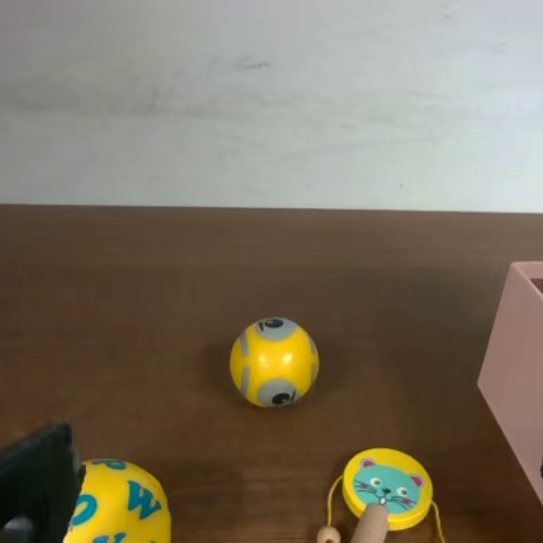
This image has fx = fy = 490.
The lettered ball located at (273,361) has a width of six centimetres.
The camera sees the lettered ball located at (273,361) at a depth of thirty centimetres.
